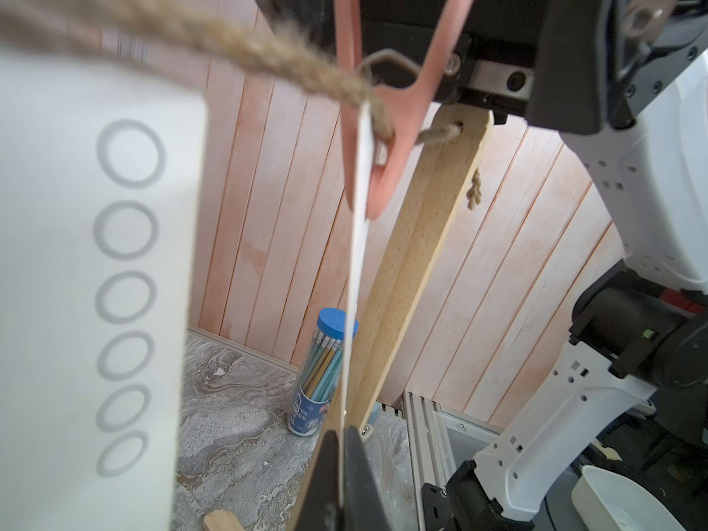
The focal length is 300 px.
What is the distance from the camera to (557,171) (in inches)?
22.15

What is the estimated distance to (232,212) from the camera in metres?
0.61

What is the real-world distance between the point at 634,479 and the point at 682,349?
668 mm

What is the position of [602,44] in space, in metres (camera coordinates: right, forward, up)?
(0.054, 0.068, 0.045)

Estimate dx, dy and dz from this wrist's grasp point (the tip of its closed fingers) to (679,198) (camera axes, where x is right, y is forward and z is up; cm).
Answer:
(24.2, 13.5, 9.8)

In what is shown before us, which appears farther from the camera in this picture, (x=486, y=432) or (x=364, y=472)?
(x=486, y=432)

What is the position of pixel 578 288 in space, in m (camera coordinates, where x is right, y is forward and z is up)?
(0.453, 0.622, -0.044)

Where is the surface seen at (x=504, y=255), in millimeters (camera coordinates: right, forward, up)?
(301, 612, 18)

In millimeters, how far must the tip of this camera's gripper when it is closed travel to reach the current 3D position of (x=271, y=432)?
462

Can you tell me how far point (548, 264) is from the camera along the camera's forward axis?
61.2cm

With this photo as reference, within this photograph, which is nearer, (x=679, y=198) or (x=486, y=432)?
(x=679, y=198)

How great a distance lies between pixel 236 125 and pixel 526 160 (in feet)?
1.79

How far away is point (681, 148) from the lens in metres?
0.21

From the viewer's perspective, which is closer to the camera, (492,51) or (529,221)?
(492,51)

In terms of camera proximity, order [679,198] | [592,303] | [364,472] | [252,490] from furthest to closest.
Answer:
[252,490]
[592,303]
[679,198]
[364,472]

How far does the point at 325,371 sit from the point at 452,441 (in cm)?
35.2

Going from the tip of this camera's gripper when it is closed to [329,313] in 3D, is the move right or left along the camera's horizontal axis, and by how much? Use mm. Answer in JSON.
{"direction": "left", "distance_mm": 37}

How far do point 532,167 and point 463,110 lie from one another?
0.51 m

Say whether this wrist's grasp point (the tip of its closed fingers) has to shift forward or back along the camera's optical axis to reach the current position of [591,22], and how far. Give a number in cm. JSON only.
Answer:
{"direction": "back", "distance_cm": 2.7}

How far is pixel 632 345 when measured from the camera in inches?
11.45

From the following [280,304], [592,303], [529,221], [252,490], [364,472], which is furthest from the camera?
[280,304]

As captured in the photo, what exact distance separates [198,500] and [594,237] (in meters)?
0.77

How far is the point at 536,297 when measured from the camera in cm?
63.2

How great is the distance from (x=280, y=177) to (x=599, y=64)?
22.64 inches

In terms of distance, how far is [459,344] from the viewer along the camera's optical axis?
67.6cm

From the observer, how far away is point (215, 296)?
0.66 metres

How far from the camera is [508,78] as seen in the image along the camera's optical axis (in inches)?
4.26
